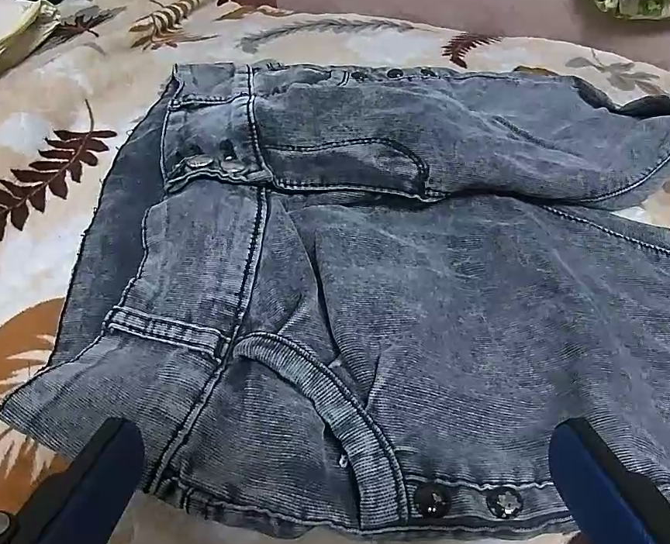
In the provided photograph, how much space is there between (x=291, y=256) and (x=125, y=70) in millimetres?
333

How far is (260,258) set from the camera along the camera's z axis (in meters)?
0.215

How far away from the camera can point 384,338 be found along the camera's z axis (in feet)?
0.623

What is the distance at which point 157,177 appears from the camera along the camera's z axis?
274mm

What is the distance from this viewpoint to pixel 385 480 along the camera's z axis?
6.12 inches

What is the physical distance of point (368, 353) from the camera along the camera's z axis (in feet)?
0.605

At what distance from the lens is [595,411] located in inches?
7.06

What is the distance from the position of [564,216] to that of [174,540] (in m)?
0.278

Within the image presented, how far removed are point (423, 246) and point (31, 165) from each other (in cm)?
28.1

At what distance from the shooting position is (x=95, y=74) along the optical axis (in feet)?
1.221

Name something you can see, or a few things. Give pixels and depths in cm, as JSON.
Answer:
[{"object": "snap buttons", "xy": [505, 502], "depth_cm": 15.3}]

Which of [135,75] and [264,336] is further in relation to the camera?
[135,75]

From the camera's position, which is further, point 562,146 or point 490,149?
point 562,146

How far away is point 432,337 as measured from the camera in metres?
0.196

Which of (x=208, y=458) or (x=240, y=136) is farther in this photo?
(x=240, y=136)

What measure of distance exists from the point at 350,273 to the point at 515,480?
11.1 cm

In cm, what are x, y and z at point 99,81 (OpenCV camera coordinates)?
(-21.5, -17.5, 37.2)

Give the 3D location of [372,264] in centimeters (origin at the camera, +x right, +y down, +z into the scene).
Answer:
(1.7, -0.3, 21.6)
